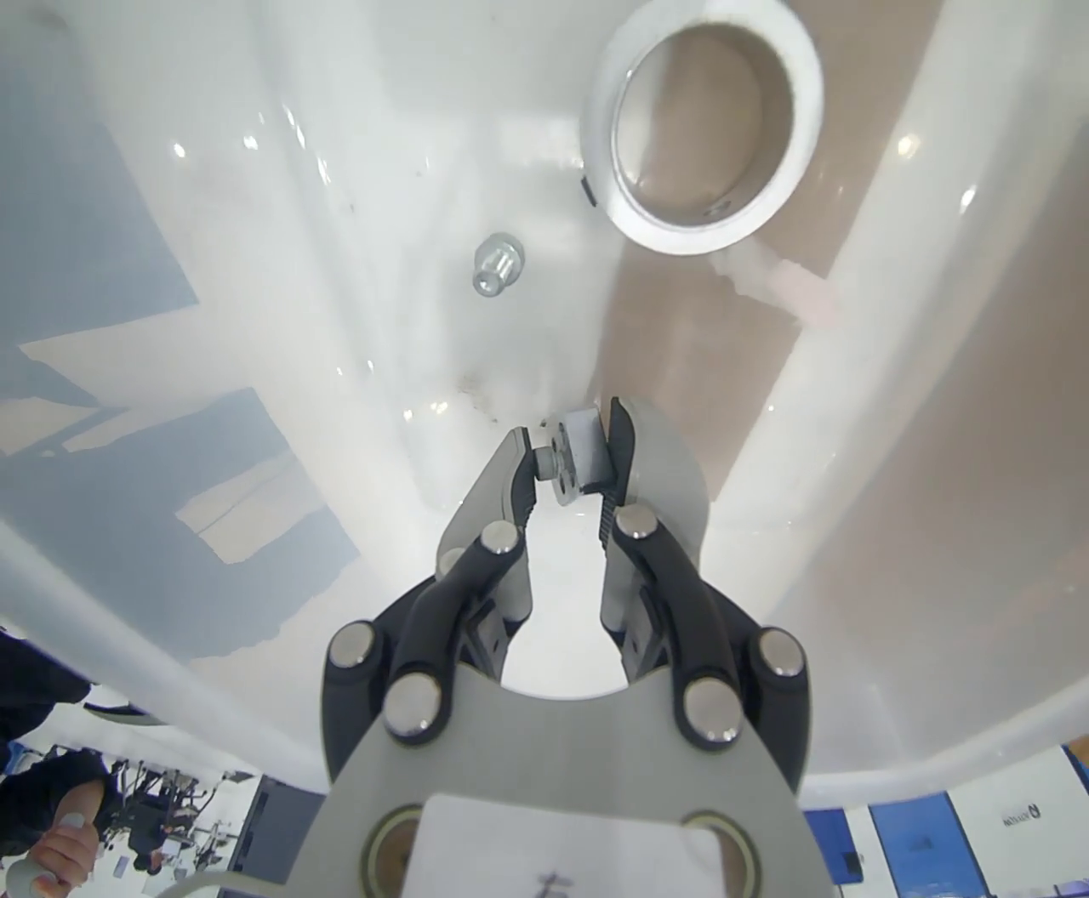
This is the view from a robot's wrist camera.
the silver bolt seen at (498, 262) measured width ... 1.4 cm
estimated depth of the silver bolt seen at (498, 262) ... 11.3 cm
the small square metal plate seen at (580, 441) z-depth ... 11.8 cm
